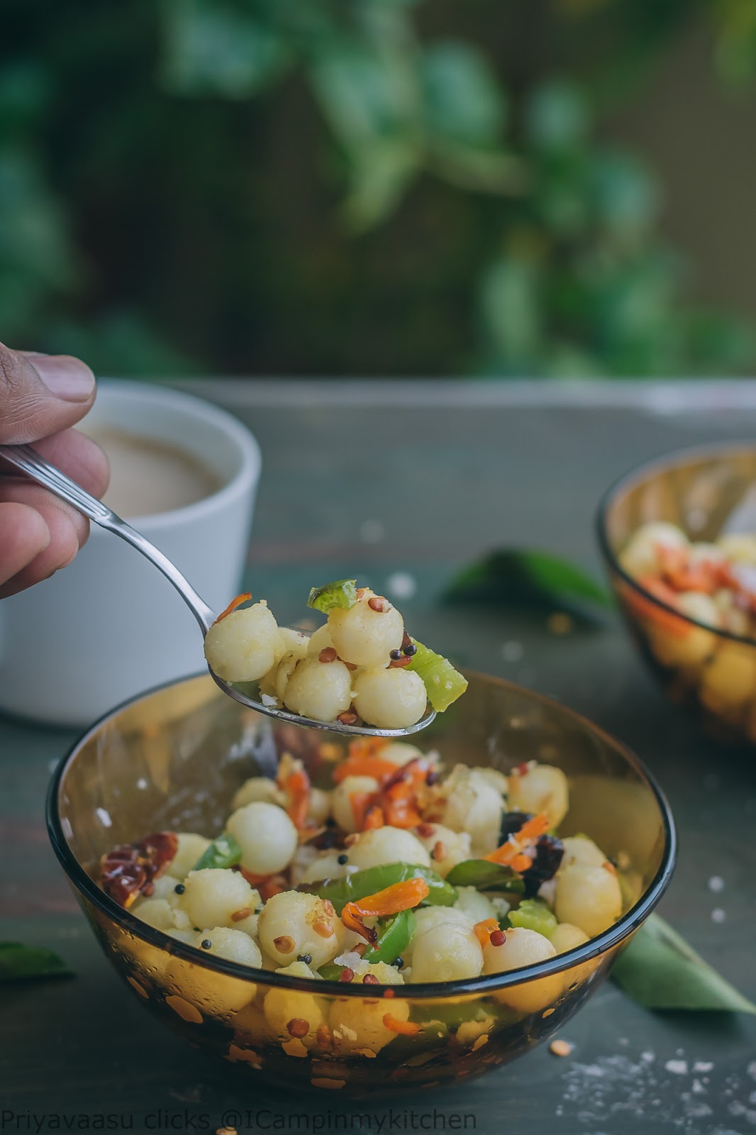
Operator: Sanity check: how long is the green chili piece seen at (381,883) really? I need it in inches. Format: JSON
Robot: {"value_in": 1.2}
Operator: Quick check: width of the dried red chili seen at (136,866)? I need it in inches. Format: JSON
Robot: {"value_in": 0.5}
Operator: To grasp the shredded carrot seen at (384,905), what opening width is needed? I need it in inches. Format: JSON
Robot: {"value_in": 0.2}
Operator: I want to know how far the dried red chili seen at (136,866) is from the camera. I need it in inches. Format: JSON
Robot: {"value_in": 14.6}
